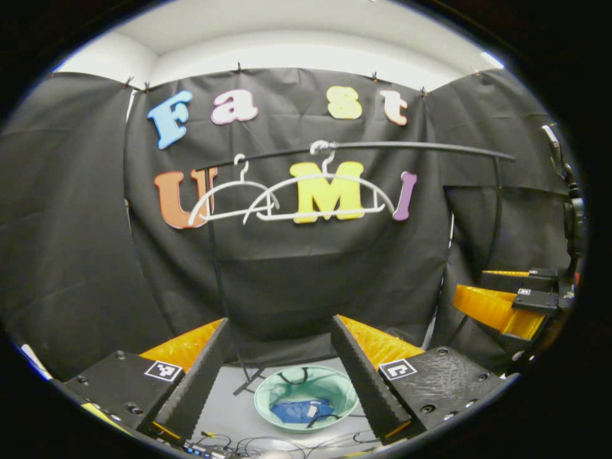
Of the two, the black rail at 386,145 and point 294,280, the one nearest the camera is the black rail at 386,145.
Point 289,166 is at a depth of 82.7 centimeters.
The distance between the camera and point 266,285 comes out to 94.6 centimeters.
